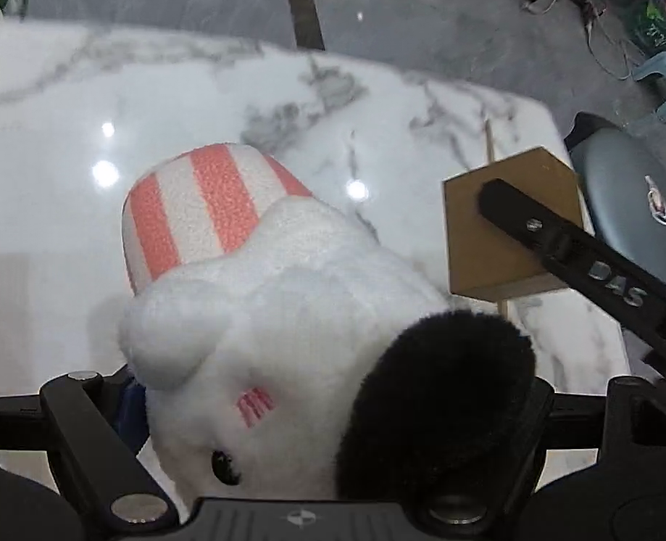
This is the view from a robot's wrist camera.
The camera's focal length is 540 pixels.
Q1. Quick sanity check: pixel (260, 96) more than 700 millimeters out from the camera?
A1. no

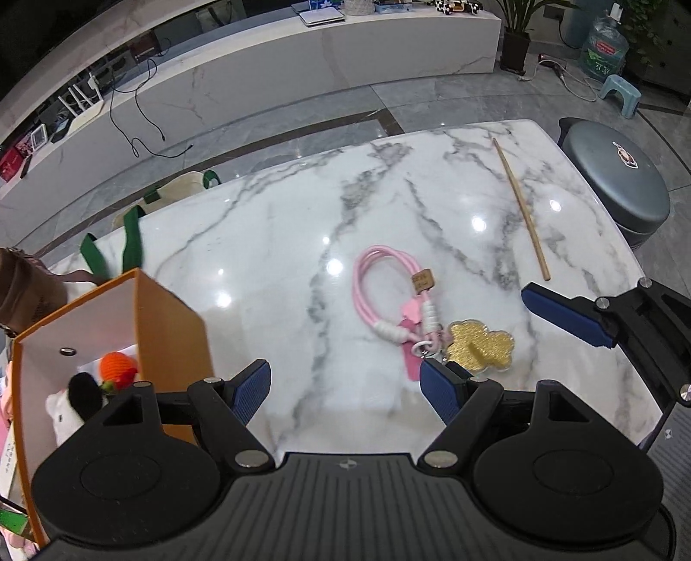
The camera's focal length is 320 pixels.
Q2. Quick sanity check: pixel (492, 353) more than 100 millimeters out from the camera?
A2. yes

